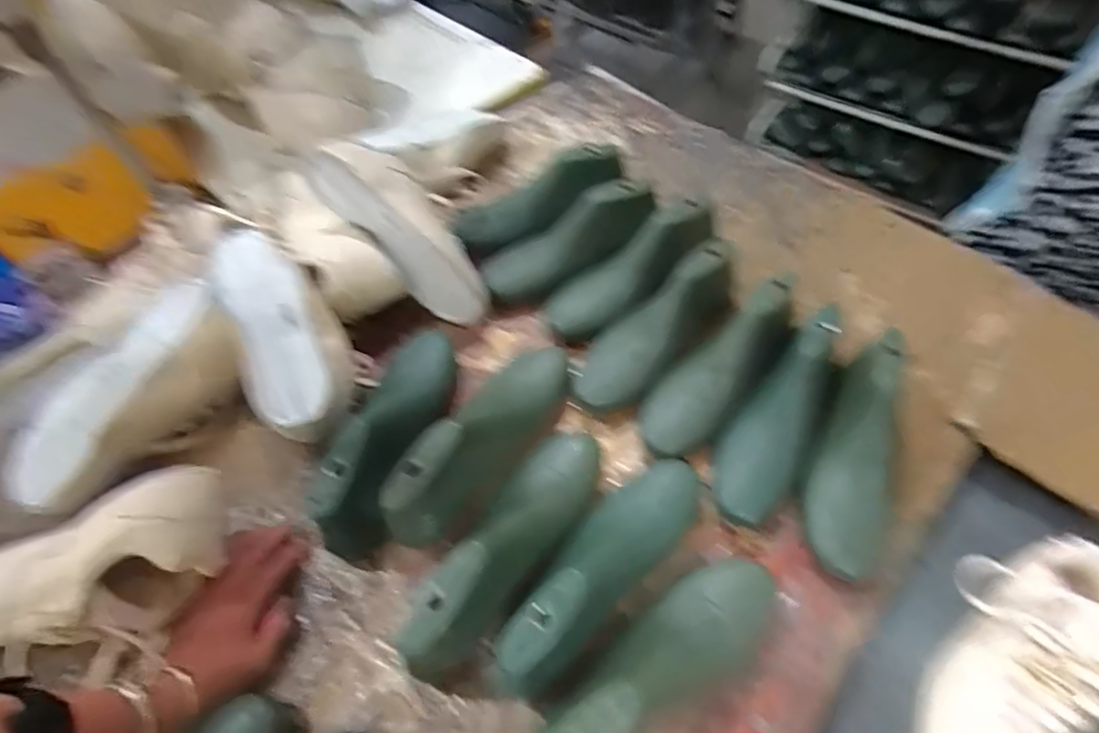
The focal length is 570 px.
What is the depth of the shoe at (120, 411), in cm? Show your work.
Opposite edges: (3, 487), (232, 322)
Actual size parallel to the image plane ≈ 28.9 cm
Apparent size = √((232 − 3)² + (487 − 322)²) = 282 px
Depth = focal length × actual size ÷ apparent size = 570 × 28.9 ÷ 282 = 58.4 cm
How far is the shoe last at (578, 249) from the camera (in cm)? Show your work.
Opposite edges: (491, 295), (650, 189)
Actual size parallel to the image plane ≈ 23.6 cm
Apparent size = √((650 − 491)² + (295 − 189)²) = 191 px
Depth = focal length × actual size ÷ apparent size = 570 × 23.6 ÷ 191 = 70.4 cm
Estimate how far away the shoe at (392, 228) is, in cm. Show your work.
Opposite edges: (322, 147), (484, 317)
Actual size parallel to the image plane ≈ 28.0 cm
Apparent size = √((484 − 322)² + (317 − 147)²) = 235 px
Depth = focal length × actual size ÷ apparent size = 570 × 28.0 ÷ 235 = 67.9 cm
